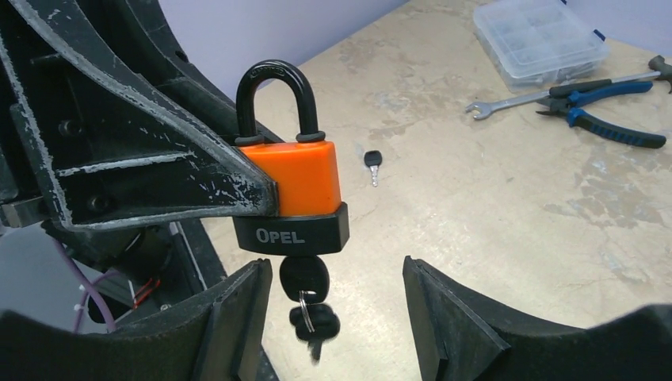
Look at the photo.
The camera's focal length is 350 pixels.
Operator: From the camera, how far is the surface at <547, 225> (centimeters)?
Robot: The depth is 40.0 centimeters.
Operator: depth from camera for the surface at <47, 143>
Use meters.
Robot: Depth: 0.121 meters.
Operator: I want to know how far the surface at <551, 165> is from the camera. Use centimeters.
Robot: Somewhere near 44.5 centimeters.
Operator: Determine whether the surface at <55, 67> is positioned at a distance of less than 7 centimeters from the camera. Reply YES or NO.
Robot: NO
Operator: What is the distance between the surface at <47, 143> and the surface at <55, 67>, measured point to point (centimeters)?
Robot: ~2.8 centimeters
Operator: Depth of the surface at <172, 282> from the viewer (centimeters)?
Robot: 46.0 centimeters or so.
